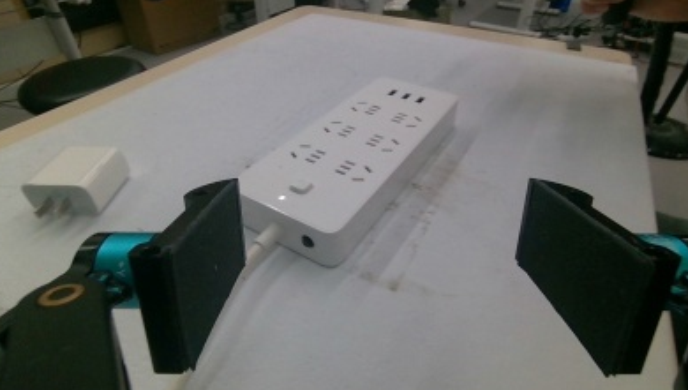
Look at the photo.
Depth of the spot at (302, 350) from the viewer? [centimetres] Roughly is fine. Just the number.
19
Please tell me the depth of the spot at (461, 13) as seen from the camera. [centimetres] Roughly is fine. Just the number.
285
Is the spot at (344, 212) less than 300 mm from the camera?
Yes.
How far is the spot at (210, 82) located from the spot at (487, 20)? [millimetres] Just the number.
2795
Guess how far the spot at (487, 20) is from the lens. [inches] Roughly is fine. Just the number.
107
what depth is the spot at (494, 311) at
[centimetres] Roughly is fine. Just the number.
21
